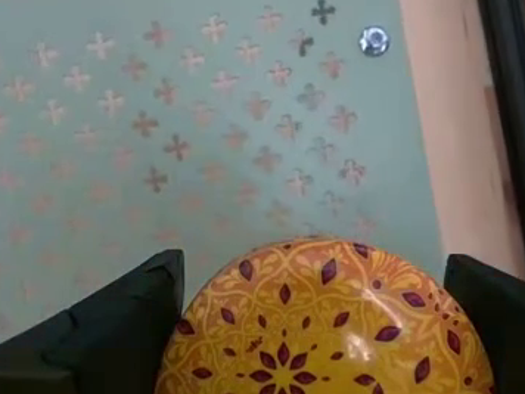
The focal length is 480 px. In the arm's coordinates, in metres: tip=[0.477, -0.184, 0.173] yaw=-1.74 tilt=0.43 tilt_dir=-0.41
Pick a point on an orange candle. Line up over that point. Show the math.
Orange candle: at (323, 351)
Where the gripper would land: (317, 273)
Gap right in the picture ≈ -0.006 m
Gap up in the picture ≈ -0.009 m
Picture right, in the arm's axes = (cos(yaw), sin(yaw)) = (cos(-1.74), sin(-1.74)) = (-0.168, -0.986)
Picture up, in the arm's axes = (-sin(yaw), cos(yaw)) = (0.986, -0.168)
Move = gap right · picture right + gap up · picture up = -0.006 · (-0.168, -0.986) + (-0.009) · (0.986, -0.168) = (-0.008, 0.007) m
New position = tip + move = (0.477, -0.184) + (-0.008, 0.007) = (0.469, -0.177) m
Distance to move = √((-0.008)² + 0.007²) = 0.011 m
Lined up to begin with (within 0.02 m)? 0.011 < 0.02, so yes
